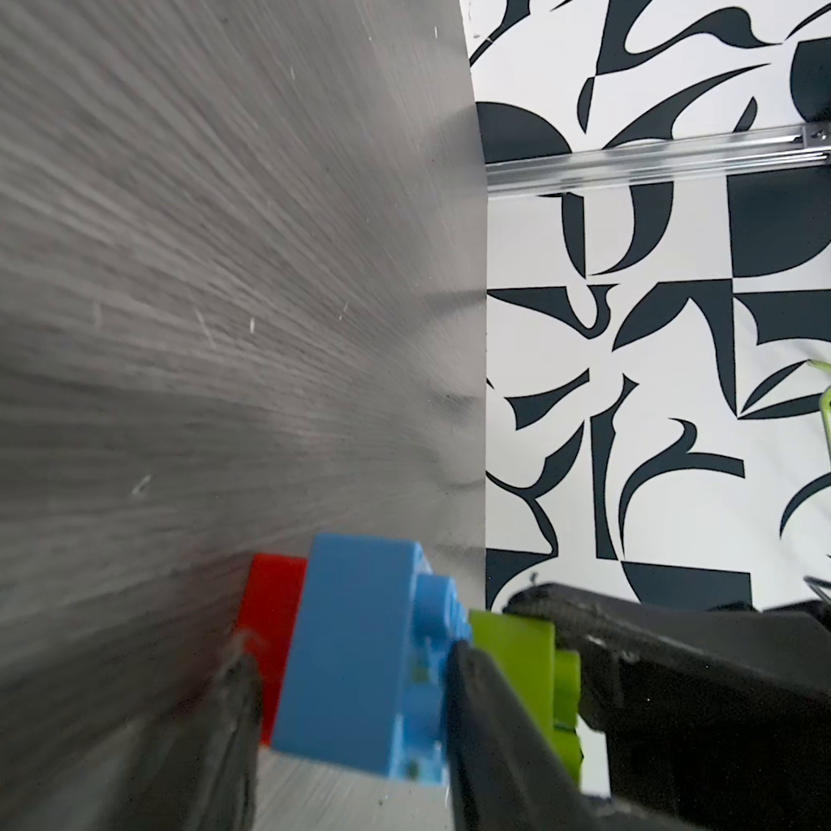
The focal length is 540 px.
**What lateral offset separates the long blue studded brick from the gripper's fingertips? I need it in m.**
right by 0.006

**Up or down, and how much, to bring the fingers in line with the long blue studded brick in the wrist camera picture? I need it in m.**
up by 0.017

